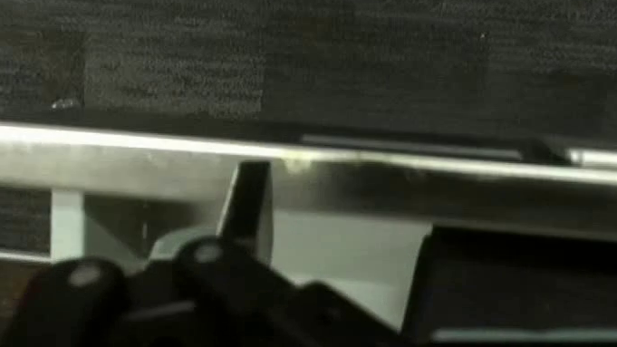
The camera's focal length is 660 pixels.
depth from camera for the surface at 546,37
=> 103.1 cm, roughly.
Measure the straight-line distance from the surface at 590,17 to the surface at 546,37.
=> Straight line: 7.2 cm.
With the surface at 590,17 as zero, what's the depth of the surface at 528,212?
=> Roughly -83.1 cm.
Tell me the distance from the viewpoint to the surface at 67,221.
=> That's 22.3 cm.
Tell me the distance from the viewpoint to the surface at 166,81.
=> The depth is 112.8 cm.
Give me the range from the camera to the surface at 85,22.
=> 113.5 cm from the camera.
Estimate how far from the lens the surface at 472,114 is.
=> 106.2 cm.
